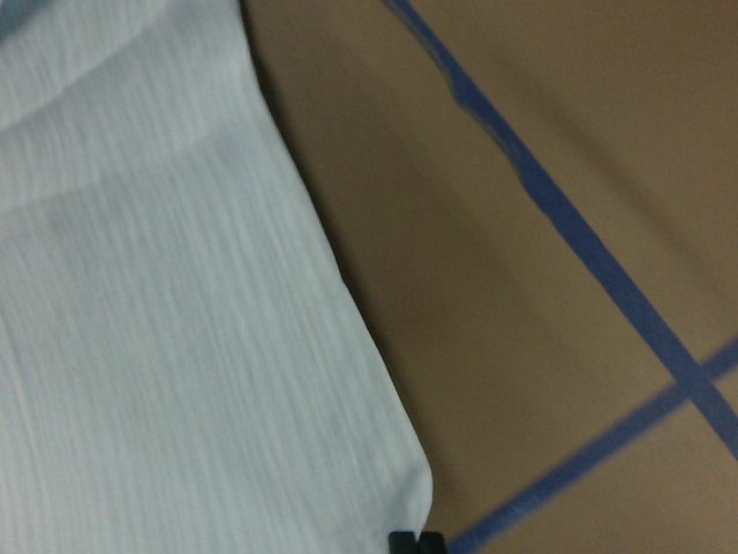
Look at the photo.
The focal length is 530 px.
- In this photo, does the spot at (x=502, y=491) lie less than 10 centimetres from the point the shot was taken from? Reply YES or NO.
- NO.
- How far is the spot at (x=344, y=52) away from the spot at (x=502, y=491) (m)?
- Around 0.179 metres, point to point.
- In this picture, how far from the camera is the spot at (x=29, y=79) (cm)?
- Looks like 20.9 centimetres.
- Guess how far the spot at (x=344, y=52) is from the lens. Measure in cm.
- Its depth is about 19.7 centimetres.
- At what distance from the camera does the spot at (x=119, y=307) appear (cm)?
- The depth is 21.2 centimetres.
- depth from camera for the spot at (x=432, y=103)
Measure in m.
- The depth is 0.197 metres.
